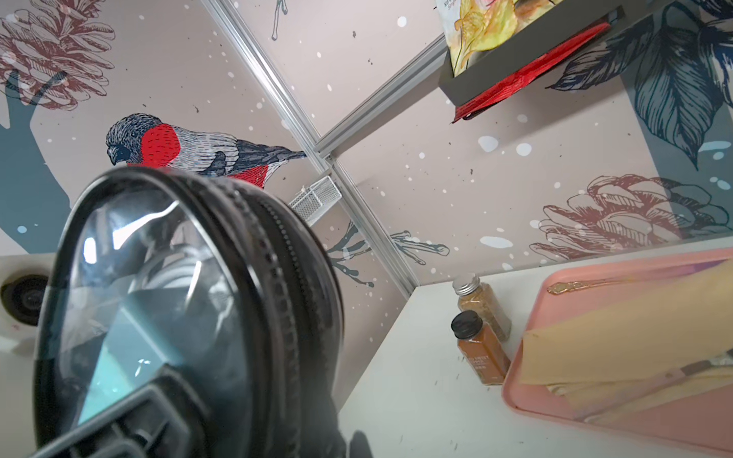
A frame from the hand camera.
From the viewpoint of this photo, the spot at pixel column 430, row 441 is 50cm away.
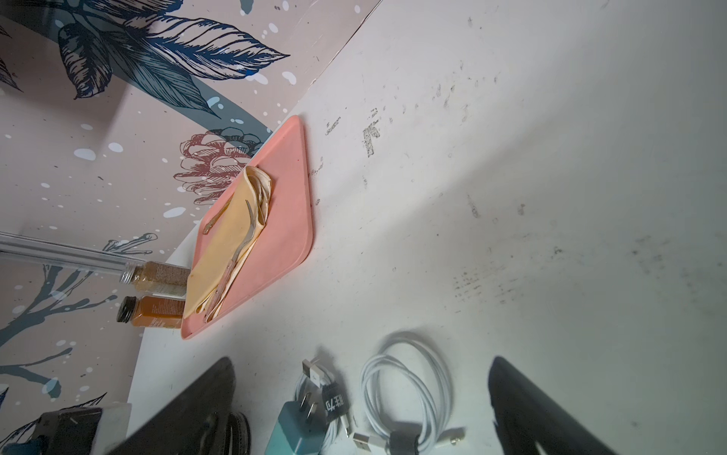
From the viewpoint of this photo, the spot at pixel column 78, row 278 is 70cm away.
